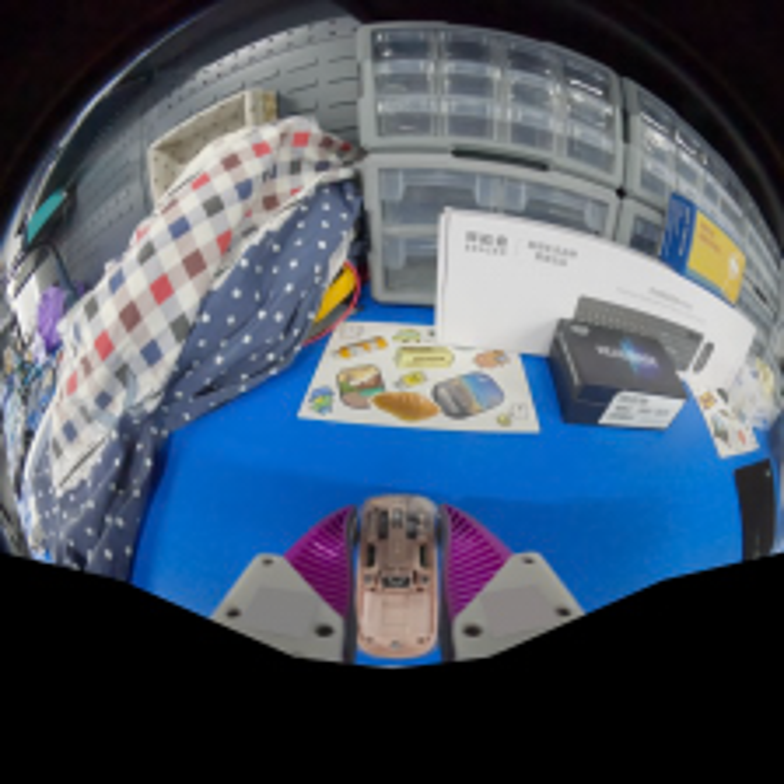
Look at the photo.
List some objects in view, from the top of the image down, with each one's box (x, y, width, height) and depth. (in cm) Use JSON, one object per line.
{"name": "clear plastic drawer organizer", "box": [360, 154, 260, 150], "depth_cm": 27.5}
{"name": "small black box", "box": [550, 318, 136, 112], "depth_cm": 21.7}
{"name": "sticker sheet", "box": [298, 322, 241, 112], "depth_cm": 30.1}

